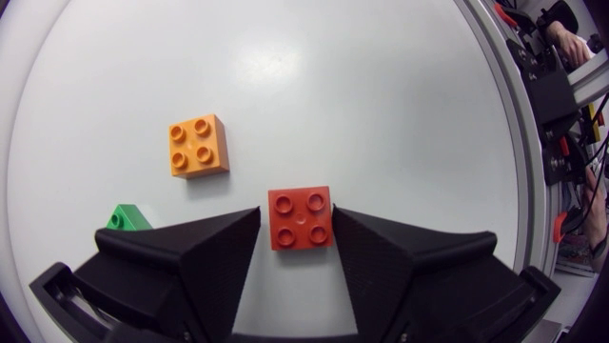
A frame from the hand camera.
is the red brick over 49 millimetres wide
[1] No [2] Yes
[1] No
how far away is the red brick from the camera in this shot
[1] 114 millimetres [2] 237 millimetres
[1] 114 millimetres
